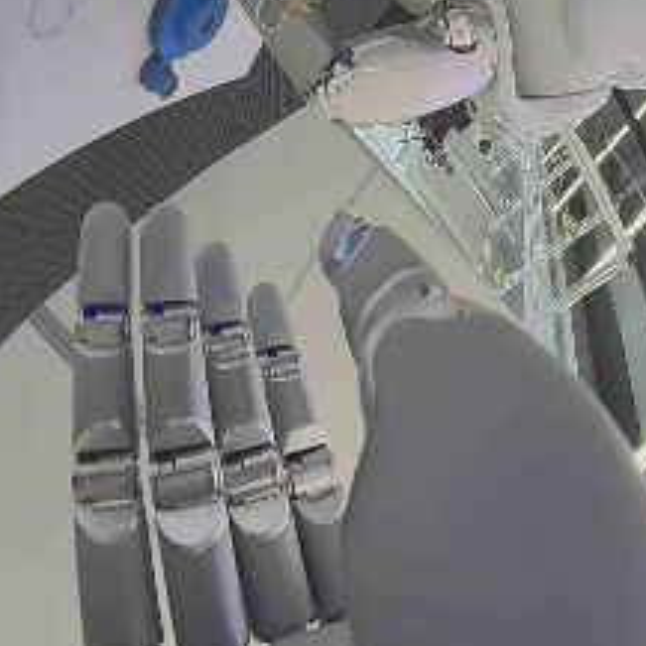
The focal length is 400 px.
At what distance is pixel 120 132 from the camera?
0.28m

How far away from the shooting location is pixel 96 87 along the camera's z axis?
21.4cm

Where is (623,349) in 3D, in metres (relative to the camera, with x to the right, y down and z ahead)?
(1.785, 0.090, 1.957)

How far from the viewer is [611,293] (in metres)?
2.21

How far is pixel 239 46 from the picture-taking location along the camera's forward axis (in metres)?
0.34

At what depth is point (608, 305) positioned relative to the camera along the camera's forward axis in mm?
2156

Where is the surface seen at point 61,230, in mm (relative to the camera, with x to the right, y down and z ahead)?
(-205, -61, 281)

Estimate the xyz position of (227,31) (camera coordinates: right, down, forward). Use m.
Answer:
(-0.083, -0.193, 0.303)

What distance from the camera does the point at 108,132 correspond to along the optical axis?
0.26 meters

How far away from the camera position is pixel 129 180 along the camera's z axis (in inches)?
13.56

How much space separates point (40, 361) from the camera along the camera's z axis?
70.5 cm

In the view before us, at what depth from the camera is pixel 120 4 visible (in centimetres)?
18.1
